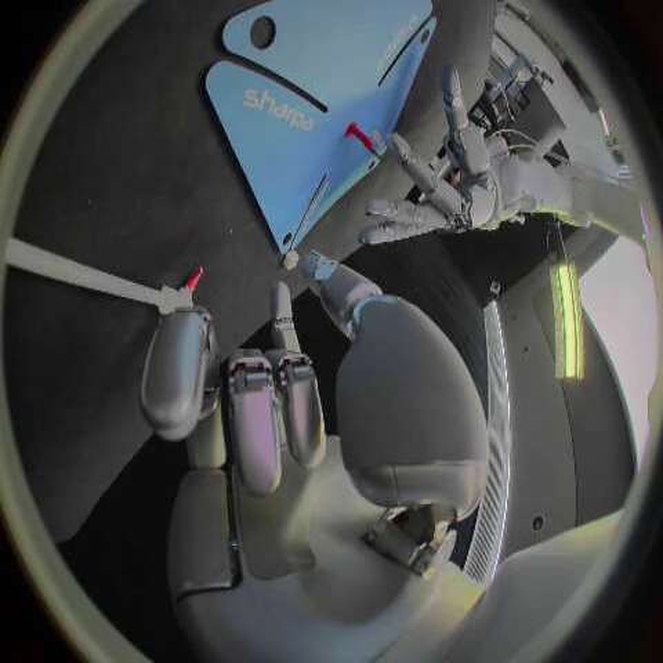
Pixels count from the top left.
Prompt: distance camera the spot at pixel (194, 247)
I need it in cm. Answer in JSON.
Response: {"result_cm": 11.3}

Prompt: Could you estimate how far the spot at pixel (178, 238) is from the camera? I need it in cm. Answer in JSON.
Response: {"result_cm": 9.6}

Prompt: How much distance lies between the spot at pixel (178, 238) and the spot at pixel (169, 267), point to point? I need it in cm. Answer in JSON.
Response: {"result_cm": 2.0}

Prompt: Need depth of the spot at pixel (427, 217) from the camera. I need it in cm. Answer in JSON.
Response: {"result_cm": 20.9}

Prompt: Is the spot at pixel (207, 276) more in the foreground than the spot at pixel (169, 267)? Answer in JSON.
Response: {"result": false}

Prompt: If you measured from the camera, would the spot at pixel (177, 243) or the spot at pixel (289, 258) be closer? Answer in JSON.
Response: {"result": "spot at pixel (177, 243)"}

